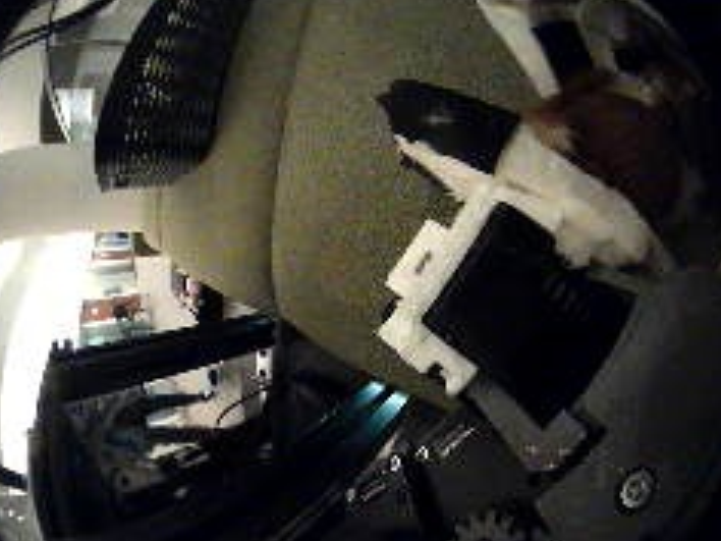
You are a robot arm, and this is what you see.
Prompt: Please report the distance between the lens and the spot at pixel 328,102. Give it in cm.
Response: 14.2 centimeters

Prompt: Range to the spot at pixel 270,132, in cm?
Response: 18.4 centimeters

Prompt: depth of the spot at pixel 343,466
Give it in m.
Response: 0.136 meters

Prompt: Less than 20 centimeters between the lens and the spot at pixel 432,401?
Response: yep

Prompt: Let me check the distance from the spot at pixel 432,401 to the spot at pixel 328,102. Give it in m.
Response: 0.210 meters

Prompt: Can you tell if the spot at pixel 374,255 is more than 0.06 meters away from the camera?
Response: yep

